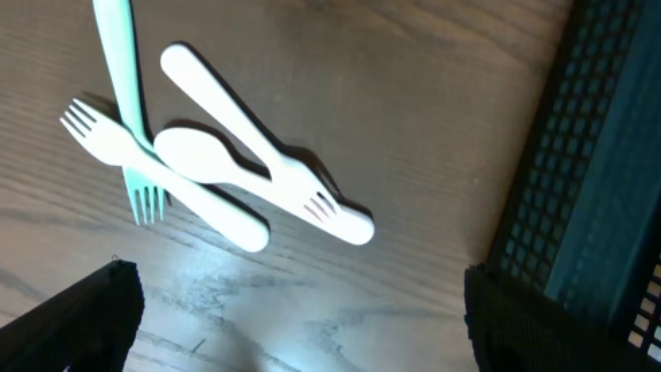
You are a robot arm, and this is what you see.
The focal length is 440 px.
Relative to the gripper, the white spoon at (191, 150) is on the left.
As viewed by the camera, the gripper fingers sit, relative to the white fork at (101, 135), on the right.
Horizontally, the teal fork at (111, 0) falls on this side of the gripper in the photo: left
